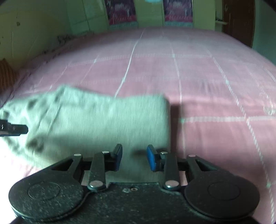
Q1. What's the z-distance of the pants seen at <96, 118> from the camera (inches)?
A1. Around 9.8 in.

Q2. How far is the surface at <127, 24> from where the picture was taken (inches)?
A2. Around 57.6 in.

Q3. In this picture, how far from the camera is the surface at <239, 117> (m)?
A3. Around 0.197 m.

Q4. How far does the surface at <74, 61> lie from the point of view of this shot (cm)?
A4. Around 54.4 cm.

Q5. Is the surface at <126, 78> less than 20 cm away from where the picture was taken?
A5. No.

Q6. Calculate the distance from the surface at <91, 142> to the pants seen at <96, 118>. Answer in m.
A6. Around 0.054 m.

